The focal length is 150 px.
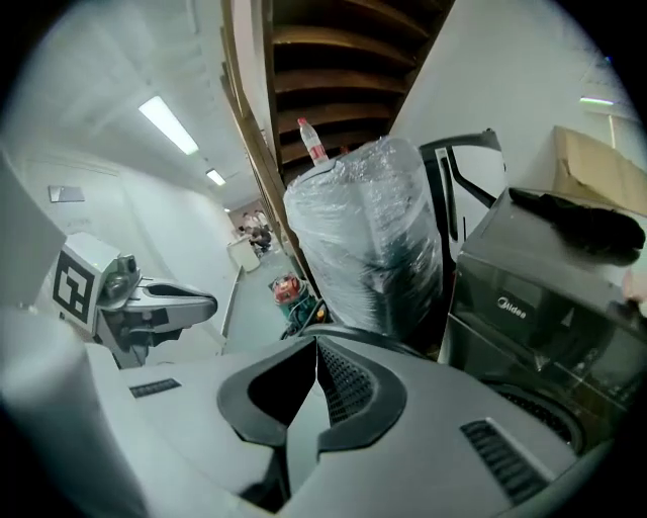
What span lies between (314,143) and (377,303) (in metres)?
0.703

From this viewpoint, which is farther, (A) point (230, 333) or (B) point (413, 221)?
(A) point (230, 333)

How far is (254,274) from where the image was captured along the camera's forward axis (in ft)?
9.937

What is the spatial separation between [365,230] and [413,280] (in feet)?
1.019

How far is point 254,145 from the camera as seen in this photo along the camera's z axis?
979 millimetres

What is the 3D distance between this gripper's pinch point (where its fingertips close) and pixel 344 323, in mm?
860

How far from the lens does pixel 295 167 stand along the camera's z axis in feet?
4.119

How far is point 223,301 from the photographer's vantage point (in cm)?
201.5

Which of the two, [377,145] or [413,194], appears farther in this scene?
[413,194]

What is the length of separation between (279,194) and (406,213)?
100.1cm

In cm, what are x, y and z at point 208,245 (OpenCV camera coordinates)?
(-202.5, -26.9, 238.9)

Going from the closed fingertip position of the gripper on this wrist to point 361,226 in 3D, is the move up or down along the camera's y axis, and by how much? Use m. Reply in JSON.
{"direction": "up", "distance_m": 0.163}

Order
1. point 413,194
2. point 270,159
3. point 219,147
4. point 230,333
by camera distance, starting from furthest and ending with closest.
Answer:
point 219,147 > point 230,333 > point 270,159 > point 413,194

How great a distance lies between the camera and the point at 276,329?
4.671 feet

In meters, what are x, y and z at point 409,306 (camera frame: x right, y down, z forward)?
(0.389, 0.201, 0.601)

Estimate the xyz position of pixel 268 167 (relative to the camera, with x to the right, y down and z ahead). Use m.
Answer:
(-0.418, -0.735, 1.067)

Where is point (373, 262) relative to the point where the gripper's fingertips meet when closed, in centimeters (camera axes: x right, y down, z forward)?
(19.1, -4.5, 41.5)

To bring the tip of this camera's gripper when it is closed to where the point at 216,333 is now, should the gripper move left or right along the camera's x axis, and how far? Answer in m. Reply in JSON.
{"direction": "left", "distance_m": 1.164}

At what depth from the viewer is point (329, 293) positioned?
2.855ft

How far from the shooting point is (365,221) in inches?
18.19

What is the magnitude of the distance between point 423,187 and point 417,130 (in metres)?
1.195

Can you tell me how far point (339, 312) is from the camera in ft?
2.876

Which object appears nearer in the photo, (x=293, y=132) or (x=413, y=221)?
(x=413, y=221)

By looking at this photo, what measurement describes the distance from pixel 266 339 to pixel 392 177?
1581 mm

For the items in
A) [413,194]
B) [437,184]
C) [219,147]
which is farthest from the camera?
[219,147]

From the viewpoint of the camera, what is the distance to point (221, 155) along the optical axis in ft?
7.671

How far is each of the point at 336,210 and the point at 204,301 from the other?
438mm
